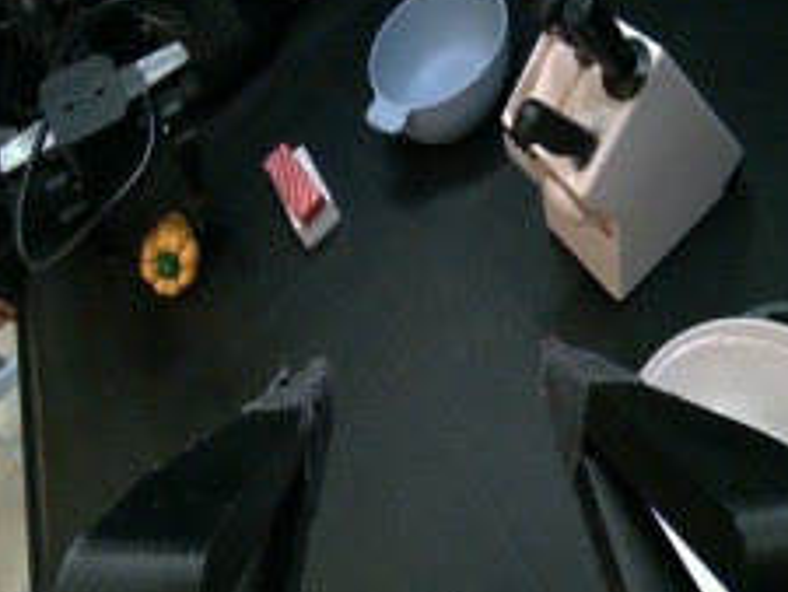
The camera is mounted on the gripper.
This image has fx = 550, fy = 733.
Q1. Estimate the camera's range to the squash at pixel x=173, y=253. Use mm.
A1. Approximately 490 mm.

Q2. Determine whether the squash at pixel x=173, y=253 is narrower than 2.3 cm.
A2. No.

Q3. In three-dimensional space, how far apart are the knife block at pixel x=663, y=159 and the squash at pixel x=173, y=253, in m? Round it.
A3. Approximately 0.40 m.

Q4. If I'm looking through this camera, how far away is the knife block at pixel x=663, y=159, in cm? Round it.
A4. Approximately 30 cm.

